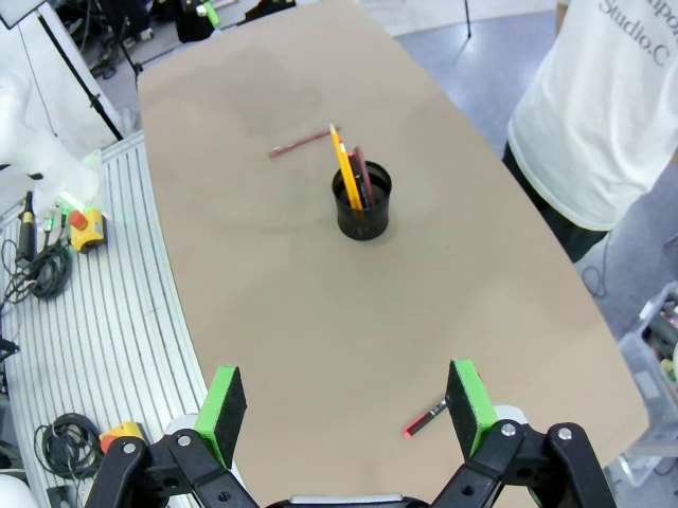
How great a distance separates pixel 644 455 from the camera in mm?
1049

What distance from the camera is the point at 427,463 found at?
467 mm

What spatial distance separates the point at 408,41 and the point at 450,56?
29.6 cm

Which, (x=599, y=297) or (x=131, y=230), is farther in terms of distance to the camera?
(x=599, y=297)

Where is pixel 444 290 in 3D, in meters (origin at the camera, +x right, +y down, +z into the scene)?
(0.158, 0.039, 0.558)

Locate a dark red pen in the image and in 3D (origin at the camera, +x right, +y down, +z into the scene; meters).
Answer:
(366,178), at (0.039, -0.123, 0.540)

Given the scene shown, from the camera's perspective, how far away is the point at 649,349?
1.17m

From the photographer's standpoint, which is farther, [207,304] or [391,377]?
[207,304]

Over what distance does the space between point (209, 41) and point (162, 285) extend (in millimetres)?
626

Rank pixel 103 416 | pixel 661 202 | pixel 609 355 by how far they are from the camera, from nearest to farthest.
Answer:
pixel 609 355, pixel 103 416, pixel 661 202

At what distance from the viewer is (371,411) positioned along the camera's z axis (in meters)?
0.50

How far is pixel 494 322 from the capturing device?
0.53 metres

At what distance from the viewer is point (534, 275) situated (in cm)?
55.5

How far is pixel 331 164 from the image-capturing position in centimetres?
65.8

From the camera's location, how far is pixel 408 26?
7.333 feet

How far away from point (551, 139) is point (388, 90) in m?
0.34

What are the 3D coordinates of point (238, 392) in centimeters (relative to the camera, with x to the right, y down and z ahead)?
(-3.7, 4.8, 13.5)

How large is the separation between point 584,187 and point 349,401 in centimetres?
57.8
